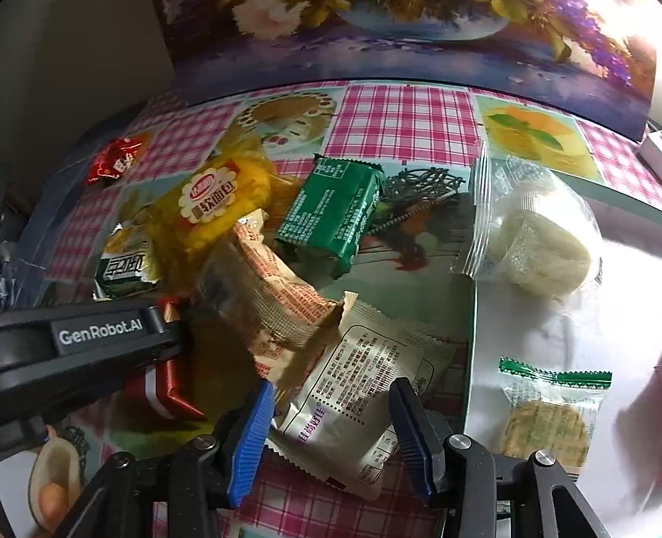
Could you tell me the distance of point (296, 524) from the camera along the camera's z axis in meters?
0.109

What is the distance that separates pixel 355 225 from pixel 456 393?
100mm

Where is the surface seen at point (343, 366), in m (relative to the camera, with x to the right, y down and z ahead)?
(0.006, 0.041, 0.121)

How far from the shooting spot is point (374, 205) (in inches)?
6.93

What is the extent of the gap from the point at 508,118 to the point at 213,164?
25.1 cm

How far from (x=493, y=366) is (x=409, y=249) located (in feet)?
0.266

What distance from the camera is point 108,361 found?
2.53 inches

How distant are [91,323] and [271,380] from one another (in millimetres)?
82

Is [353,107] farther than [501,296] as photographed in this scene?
Yes

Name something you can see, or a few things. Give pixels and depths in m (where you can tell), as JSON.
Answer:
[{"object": "bagged round cake", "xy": [535, 251], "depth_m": 0.115}, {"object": "red packet", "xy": [161, 391], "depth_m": 0.129}, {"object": "cracker packet", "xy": [551, 412], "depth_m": 0.092}, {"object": "green packet", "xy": [333, 216], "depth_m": 0.161}, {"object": "white tray", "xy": [471, 334]}, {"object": "beige printed packet", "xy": [361, 381], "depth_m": 0.118}]

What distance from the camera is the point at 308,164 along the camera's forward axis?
22.0cm

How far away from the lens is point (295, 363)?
0.125m

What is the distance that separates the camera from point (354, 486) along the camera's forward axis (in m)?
0.106

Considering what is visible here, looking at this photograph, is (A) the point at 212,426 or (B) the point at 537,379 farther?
(A) the point at 212,426

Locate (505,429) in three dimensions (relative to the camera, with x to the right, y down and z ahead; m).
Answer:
(0.076, 0.067, 0.099)

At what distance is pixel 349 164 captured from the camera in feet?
0.589

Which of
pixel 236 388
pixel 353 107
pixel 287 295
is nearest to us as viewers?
pixel 287 295

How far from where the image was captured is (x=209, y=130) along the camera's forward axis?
286mm
